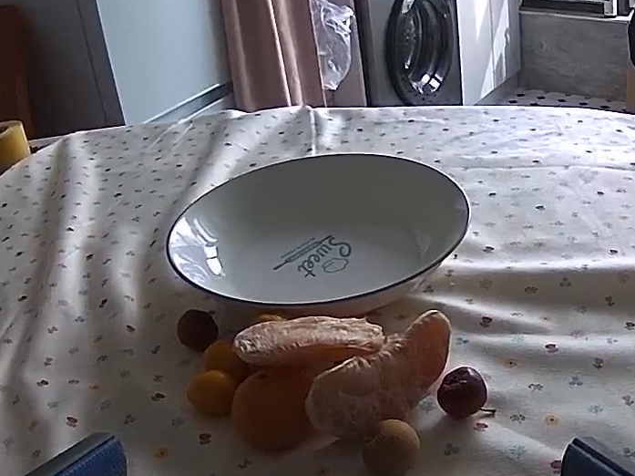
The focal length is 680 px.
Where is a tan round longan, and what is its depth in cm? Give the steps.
Position in the image: (392, 449)
Edges: (372, 474), (411, 426)
Size in pixels = √((411 - 372)² + (474 - 426)²) = 62 px
Actual size ≈ 2.9 cm
Distance = focal length · actual size / size in pixels = 680 · 2.9 / 62 = 31.8 cm
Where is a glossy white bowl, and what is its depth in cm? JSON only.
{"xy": [317, 242], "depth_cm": 49.5}
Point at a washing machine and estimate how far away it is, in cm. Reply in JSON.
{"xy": [408, 18], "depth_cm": 199.6}
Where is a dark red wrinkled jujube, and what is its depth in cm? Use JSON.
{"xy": [463, 392], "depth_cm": 32.9}
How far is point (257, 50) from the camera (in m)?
1.458
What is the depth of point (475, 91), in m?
2.551
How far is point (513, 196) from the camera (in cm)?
52.7
